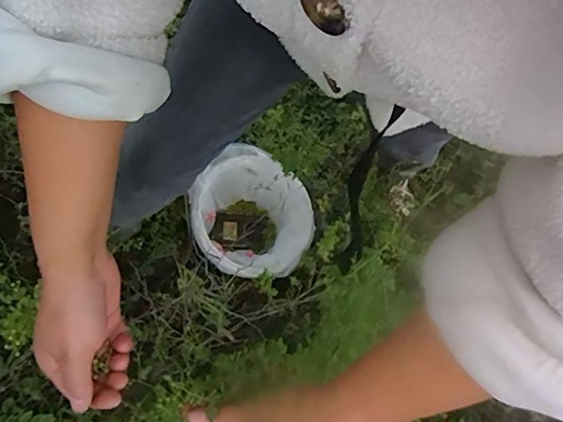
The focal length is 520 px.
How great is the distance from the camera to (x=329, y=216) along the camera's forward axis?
38.35 inches

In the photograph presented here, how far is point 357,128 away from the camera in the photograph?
3.299 feet

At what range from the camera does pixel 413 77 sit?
0.719 ft

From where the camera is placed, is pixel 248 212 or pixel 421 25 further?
pixel 248 212

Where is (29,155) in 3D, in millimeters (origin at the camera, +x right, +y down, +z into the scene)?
(-155, -34, 309)

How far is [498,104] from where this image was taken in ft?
0.681

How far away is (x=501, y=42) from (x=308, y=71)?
14.33 inches

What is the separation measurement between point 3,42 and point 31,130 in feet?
0.218

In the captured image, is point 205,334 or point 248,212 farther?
point 248,212

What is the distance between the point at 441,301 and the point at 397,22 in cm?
17.1

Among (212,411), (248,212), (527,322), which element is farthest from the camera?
(248,212)

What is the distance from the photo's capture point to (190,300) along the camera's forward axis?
922 millimetres

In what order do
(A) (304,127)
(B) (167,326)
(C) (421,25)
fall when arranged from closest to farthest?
(C) (421,25), (B) (167,326), (A) (304,127)

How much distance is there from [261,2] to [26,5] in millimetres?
118

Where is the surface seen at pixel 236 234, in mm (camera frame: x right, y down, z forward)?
(-101, 53, 1151)

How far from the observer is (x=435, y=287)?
1.049 feet

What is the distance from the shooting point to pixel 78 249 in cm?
33.4

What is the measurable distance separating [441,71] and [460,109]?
1.8 centimetres

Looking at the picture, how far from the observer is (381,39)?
0.696ft

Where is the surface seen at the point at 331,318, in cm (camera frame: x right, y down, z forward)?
(8.5, 18.3, 88.5)

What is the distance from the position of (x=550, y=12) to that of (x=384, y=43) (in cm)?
5.8

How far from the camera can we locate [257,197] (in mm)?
1166
